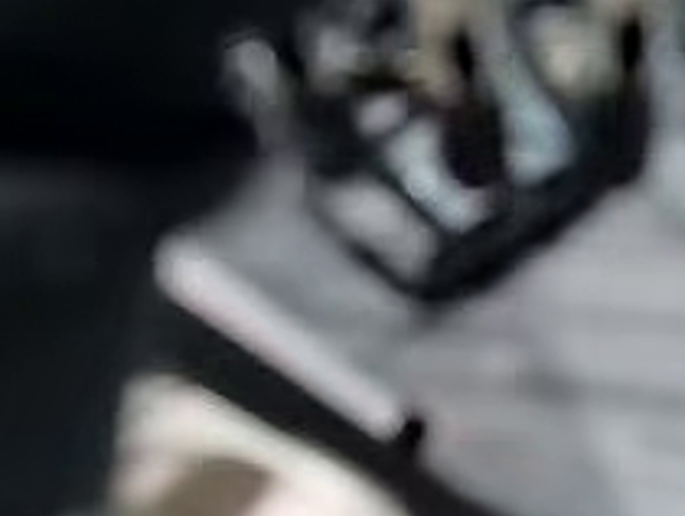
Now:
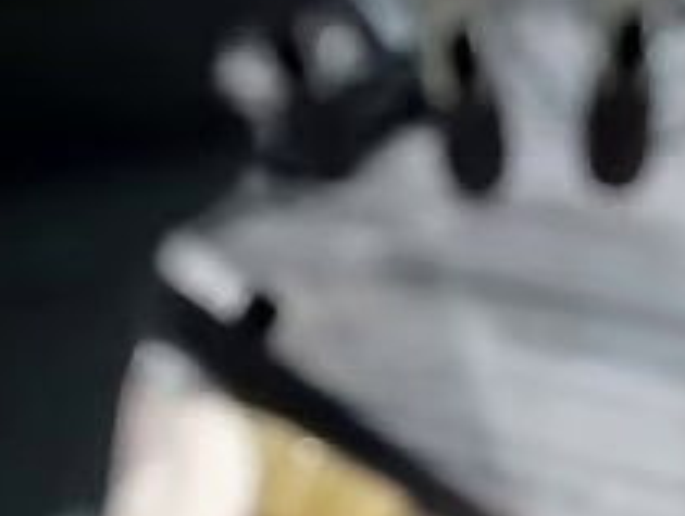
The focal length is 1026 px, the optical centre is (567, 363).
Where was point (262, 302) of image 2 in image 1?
[414, 420]
